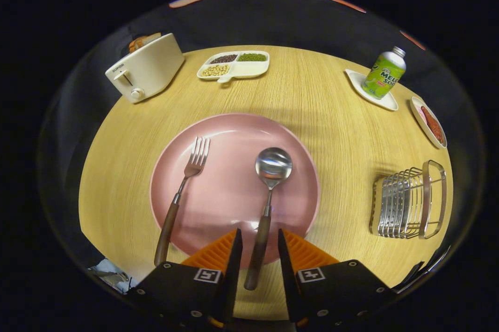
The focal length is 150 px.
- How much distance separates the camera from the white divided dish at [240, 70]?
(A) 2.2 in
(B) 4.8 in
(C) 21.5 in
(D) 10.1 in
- D
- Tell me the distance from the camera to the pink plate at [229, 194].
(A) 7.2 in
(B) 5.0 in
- A
